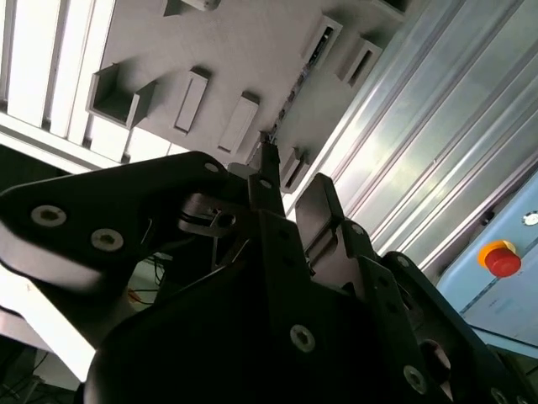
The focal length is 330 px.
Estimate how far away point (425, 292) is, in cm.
10.7
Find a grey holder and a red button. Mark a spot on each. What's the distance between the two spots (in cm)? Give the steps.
Grey holder: at (123, 108), depth ~ 28.8 cm
Red button: at (503, 263), depth ~ 32.2 cm
Offset in the image plane ~ 38.2 cm
Depth offset = 32.2 - 28.8 = 3.4 cm
Total distance = sqrt(offset in the image plane**2 + depth offset**2) = sqrt(38.2**2 + 3.4**2) = 38.4 cm
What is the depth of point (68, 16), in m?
0.27
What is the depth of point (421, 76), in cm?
28.6
